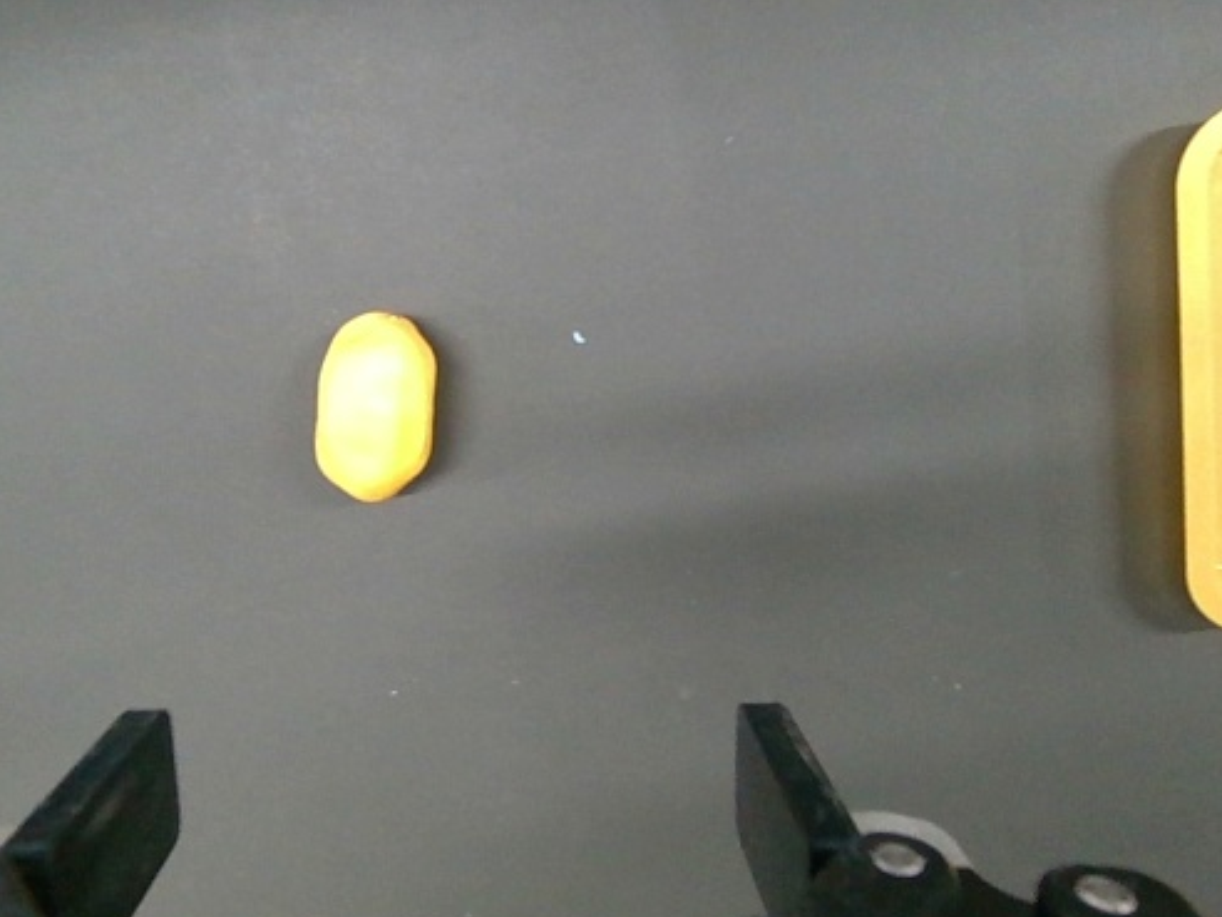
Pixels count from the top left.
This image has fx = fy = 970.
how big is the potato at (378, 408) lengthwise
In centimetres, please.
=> 9.5 centimetres.
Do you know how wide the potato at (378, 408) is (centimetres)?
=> 5.8 centimetres.
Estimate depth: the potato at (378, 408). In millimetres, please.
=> 459 millimetres.
